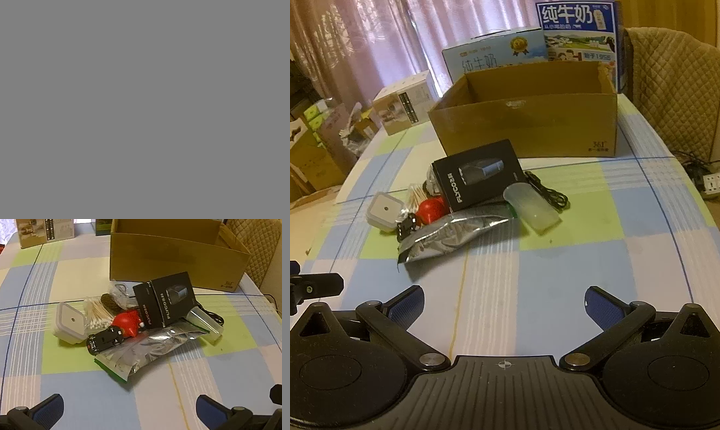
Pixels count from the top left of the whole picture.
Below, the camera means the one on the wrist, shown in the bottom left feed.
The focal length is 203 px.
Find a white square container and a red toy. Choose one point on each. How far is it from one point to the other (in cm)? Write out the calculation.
White square container: at (69, 321), depth ≈ 32.4 cm
Red toy: at (127, 322), depth ≈ 34.1 cm
Offset in the image plane ≈ 9.6 cm
Depth offset = 34.1 − 32.4 = 1.7 cm
Straight-line distance = √(offset in the image plane² + depth offset²) = √(9.6² + 1.7²) = 9.7 cm
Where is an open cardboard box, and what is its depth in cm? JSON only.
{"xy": [173, 256], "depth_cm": 39.9}
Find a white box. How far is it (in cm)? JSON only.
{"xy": [45, 225], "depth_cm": 49.6}
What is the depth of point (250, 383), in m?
0.33
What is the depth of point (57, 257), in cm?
50.6
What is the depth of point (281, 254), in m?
0.77
